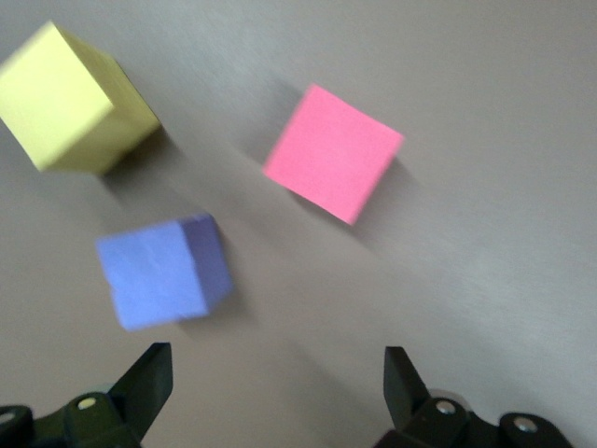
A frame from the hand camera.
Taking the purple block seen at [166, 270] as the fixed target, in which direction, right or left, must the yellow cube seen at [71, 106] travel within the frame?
right
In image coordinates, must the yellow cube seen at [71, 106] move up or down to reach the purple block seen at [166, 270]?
down
